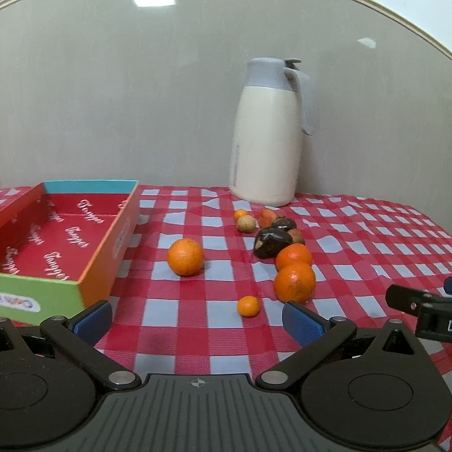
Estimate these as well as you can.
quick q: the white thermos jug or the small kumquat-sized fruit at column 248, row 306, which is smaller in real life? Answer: The small kumquat-sized fruit
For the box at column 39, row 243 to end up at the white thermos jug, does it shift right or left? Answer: Right
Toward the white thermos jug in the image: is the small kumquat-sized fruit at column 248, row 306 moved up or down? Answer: Up
